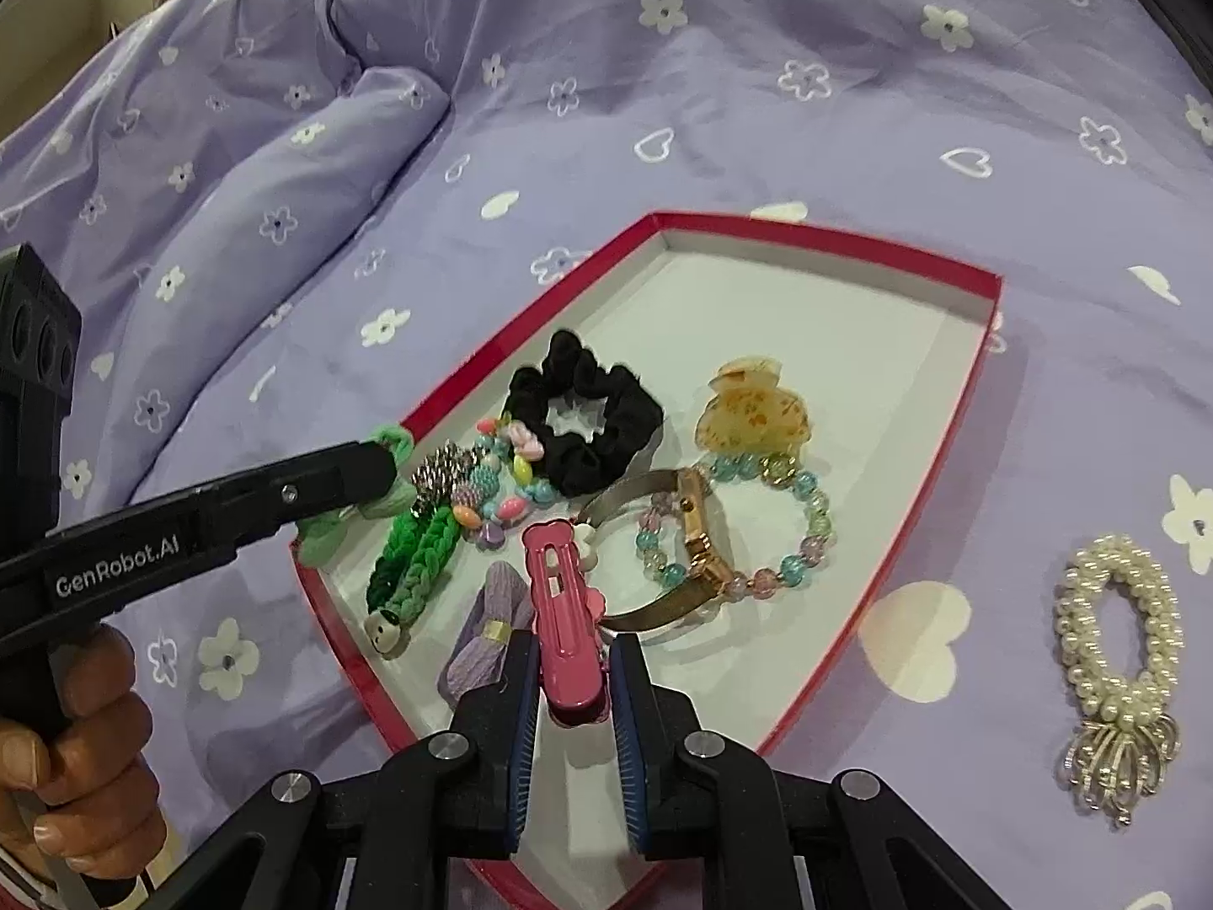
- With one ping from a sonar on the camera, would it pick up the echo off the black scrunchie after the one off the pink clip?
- yes
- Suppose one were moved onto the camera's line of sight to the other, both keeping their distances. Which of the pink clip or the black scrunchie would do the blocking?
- the pink clip
